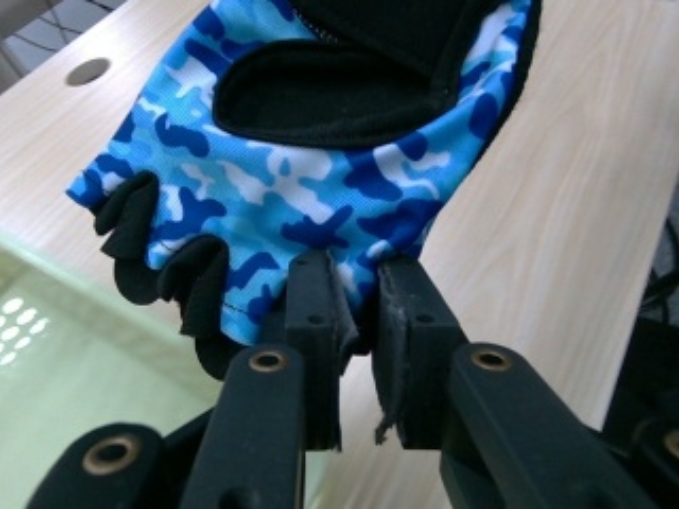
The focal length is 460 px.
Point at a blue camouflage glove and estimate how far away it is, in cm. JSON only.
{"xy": [321, 109], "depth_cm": 10.1}
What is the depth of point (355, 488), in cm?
19.7
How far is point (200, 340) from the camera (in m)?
0.10
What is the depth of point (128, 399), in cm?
24.3
